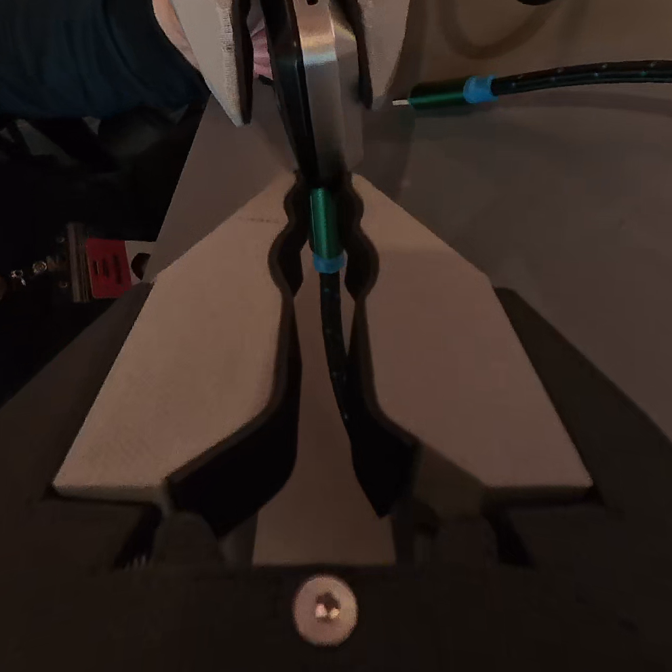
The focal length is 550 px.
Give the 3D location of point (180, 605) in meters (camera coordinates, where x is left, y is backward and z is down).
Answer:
(0.014, -0.055, 0.023)

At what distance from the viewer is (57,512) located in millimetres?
66

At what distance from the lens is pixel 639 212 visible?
0.171 m

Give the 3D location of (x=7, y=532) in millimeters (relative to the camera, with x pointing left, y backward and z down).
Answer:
(36, -64, 20)

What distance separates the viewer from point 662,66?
160mm

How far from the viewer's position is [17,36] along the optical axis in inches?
12.21

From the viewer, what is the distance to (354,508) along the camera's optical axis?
7.32 inches

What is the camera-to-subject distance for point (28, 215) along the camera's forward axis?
40.9 cm

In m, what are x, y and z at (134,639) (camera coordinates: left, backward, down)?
(0.018, -0.053, 0.025)

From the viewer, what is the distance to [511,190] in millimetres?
192

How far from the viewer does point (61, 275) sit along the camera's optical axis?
15.68 inches

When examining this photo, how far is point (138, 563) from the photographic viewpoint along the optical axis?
6.6cm
